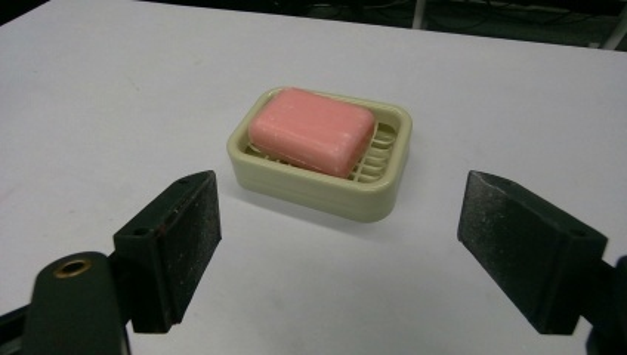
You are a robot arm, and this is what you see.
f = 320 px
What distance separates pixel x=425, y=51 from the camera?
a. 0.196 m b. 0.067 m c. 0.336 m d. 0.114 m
c

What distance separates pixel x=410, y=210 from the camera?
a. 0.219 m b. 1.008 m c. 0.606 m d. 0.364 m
a

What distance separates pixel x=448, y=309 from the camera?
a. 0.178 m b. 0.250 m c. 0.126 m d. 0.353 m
a

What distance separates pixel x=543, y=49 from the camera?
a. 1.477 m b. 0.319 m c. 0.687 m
b

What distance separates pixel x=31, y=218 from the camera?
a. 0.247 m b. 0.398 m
a

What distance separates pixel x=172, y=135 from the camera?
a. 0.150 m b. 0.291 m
b

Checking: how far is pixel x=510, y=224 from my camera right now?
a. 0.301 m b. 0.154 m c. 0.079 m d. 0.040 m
c

